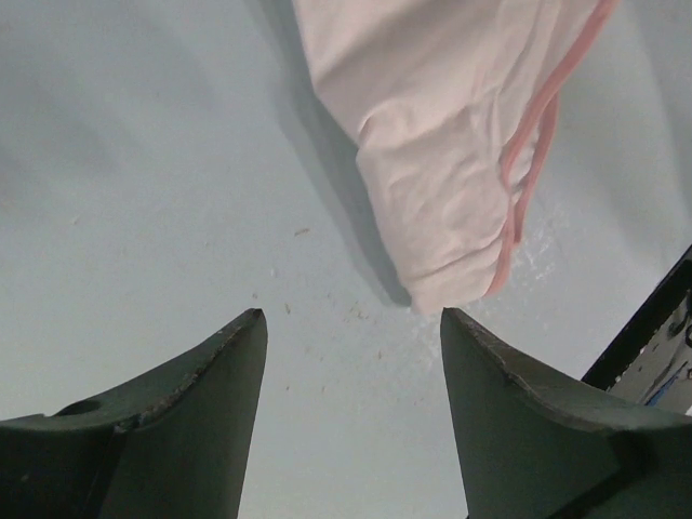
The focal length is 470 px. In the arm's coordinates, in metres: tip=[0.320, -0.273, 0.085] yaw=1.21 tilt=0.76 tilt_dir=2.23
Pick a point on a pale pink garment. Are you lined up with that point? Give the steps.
Pale pink garment: at (440, 72)
Where the gripper would land if lowered vertically: (279, 266)
Gap right in the image ~ 0.077 m
Gap up in the image ~ 0.087 m
Image right, in the arm's axes = (cos(yaw), sin(yaw)) = (cos(1.21), sin(1.21)) = (0.353, 0.936)
Image up, in the arm's axes = (-sin(yaw), cos(yaw)) = (-0.936, 0.353)
Move = gap right * image right + gap up * image up = 0.077 * (0.353, 0.936) + 0.087 * (-0.936, 0.353) = (-0.054, 0.103) m
New position = tip + move = (0.320, -0.273) + (-0.054, 0.103) = (0.266, -0.170) m
Length of the move = sqrt((-0.054)**2 + 0.103**2) = 0.116 m
Lined up (within 0.02 m)? 0.116 >= 0.02, so no
